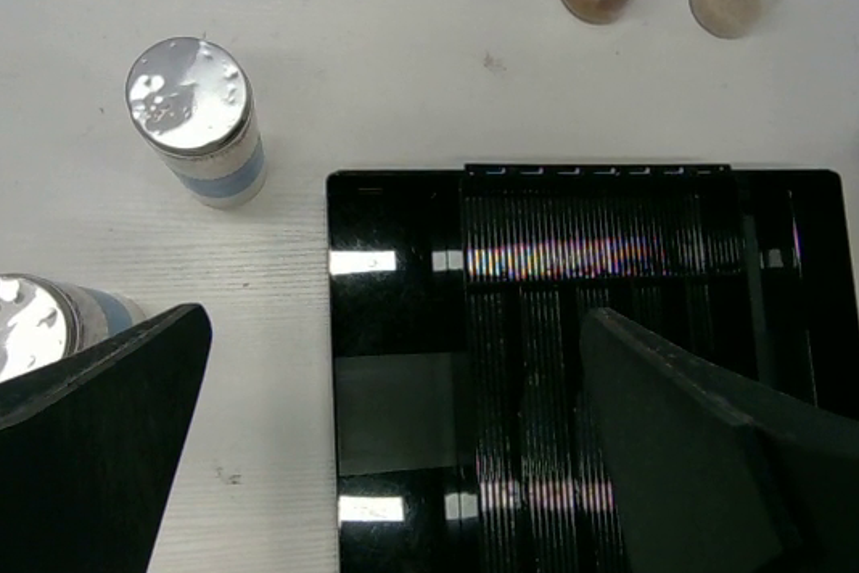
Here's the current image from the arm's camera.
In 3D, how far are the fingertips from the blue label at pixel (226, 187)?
26.1 cm

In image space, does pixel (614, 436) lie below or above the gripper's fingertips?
below

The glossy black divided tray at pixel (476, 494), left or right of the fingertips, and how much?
right: 4.5 cm

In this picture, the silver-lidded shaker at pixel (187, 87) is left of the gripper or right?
left

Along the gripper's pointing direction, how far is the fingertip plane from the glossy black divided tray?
6.3 cm

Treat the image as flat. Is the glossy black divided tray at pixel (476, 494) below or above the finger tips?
below

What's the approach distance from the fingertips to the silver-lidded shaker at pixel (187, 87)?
16.7 cm

